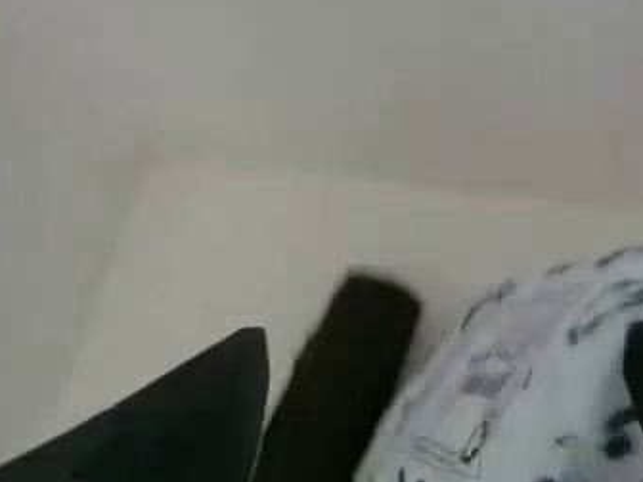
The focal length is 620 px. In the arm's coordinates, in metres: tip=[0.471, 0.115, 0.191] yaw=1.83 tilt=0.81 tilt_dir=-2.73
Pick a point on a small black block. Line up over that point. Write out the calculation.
Small black block: at (337, 393)
Going straight down, the gripper lands at: (474, 460)
Offset right in the image: about -0.060 m
Offset up in the image: about 0.028 m
Image right, in the arm's axes = (cos(yaw), sin(yaw)) = (cos(1.83), sin(1.83)) = (-0.256, 0.967)
Image up, in the arm's axes = (-sin(yaw), cos(yaw)) = (-0.967, -0.256)
Move = offset right * image right + offset up * image up = -0.060 * (-0.256, 0.967) + 0.028 * (-0.967, -0.256) = (-0.012, -0.065) m
New position = tip + move = (0.471, 0.115) + (-0.012, -0.065) = (0.459, 0.050) m
Distance to move = sqrt((-0.012)^2 + (-0.065)^2) = 0.066 m
Lined up before moving (within 0.02 m)? 0.066 >= 0.02, so no
